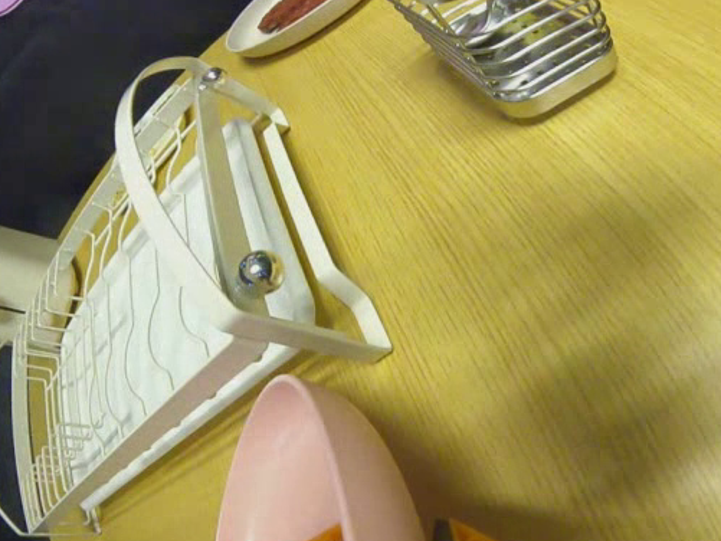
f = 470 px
Relative to the camera, the pale wood-grain worktop located at (697,278) sits at a depth of 0.136 metres.
Of the point at (313,304) and the oval white dish located at (307,0), the one nearer the lens is the point at (313,304).
Ranking the point at (338,104) and the point at (454,78) by depth, the farther comes out as the point at (338,104).
Looking at the point at (615,524) and the point at (281,205), the camera sits closer to the point at (615,524).
The vector from the pale wood-grain worktop located at (697,278) to the point at (454,78) has a length of 0.185 metres.
The camera sees the point at (423,422) at a depth of 0.186 metres.
